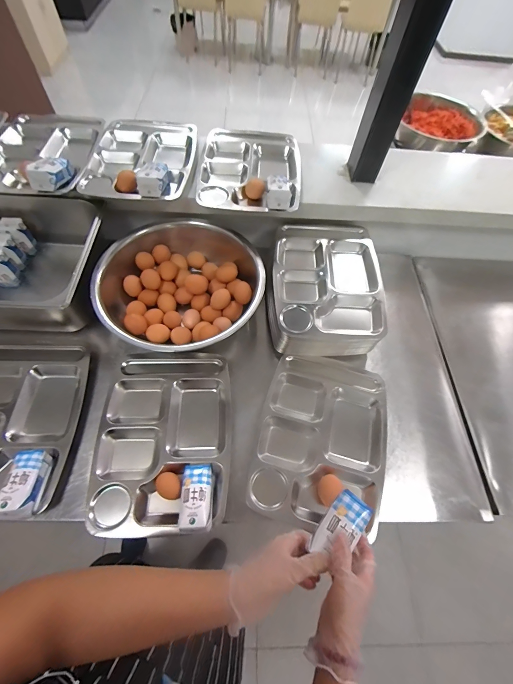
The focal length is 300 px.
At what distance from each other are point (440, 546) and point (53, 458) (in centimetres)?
144.7

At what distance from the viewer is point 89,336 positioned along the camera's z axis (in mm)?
706

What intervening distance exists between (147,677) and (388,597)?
123.8 cm

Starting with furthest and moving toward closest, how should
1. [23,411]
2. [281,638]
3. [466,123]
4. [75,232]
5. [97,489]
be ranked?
[466,123] > [281,638] > [75,232] > [23,411] > [97,489]

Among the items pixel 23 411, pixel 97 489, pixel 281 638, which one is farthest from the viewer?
pixel 281 638

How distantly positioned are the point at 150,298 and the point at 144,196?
227mm

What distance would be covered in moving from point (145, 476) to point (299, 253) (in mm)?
605

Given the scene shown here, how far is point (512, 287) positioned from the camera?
168.0 centimetres

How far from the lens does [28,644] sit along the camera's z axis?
263 mm

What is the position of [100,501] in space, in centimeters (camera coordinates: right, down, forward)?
(-27.5, 28.1, 52.7)

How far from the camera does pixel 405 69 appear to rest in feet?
1.909

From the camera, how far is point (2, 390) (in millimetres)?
624

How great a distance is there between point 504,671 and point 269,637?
3.084 feet

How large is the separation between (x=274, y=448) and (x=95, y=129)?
3.310 ft

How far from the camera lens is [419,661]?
108.9 cm

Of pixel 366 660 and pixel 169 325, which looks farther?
pixel 366 660

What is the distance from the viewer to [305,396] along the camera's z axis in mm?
687

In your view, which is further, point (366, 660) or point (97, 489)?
point (366, 660)

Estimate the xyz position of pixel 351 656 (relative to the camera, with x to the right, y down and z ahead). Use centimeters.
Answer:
(10.5, 34.7, 33.0)

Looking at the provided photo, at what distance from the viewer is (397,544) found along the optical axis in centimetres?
126.8

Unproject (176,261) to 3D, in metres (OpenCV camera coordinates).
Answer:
(-0.206, -0.209, 0.777)

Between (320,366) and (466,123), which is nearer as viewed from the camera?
(320,366)

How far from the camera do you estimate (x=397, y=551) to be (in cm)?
126.0
